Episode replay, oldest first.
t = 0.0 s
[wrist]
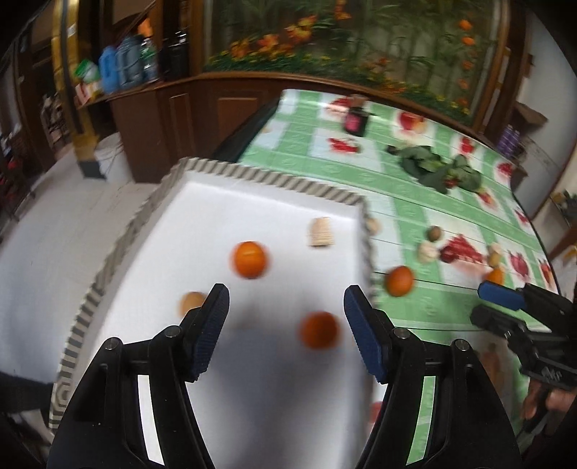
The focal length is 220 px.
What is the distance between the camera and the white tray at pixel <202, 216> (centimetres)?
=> Approximately 22.9 cm.
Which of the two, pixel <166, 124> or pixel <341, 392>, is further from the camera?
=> Looks like pixel <166, 124>.
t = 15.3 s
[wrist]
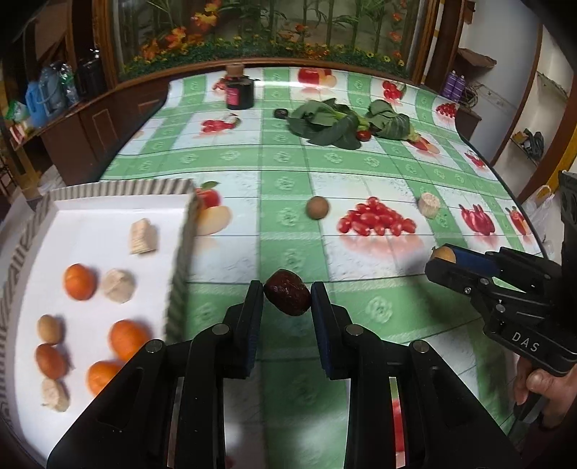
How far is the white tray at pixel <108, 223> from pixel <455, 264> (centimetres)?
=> Around 31.4 cm.
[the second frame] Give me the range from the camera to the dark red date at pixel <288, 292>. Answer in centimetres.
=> The dark red date at pixel <288, 292> sits about 11.4 cm away.
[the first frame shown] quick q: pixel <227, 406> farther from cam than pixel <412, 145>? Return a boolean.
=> false
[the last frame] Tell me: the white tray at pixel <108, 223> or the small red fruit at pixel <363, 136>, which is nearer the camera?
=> It looks like the white tray is nearer.
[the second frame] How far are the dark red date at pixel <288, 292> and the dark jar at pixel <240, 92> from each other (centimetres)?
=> About 37.6 cm, straight-line.
